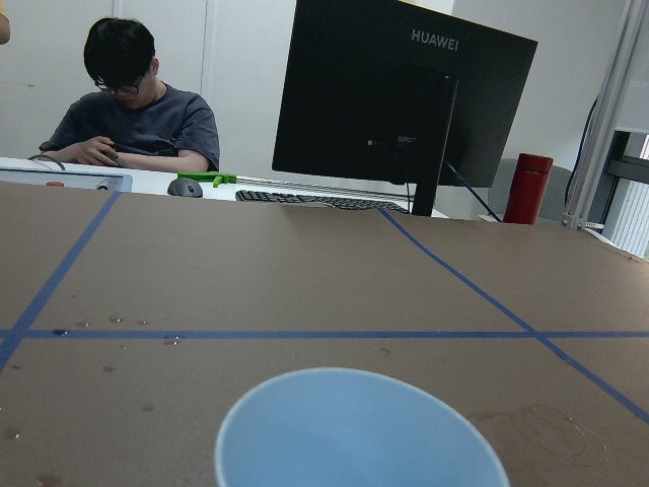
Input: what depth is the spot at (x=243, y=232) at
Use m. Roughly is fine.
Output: 0.57 meters
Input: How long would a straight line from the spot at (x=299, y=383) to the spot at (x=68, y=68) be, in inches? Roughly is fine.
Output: 99 inches
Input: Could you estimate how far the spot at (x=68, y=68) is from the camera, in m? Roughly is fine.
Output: 2.20 meters
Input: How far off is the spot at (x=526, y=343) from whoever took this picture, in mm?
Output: 396 millimeters
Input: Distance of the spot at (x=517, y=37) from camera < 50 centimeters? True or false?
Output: False
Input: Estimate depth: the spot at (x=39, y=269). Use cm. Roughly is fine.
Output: 40 centimeters
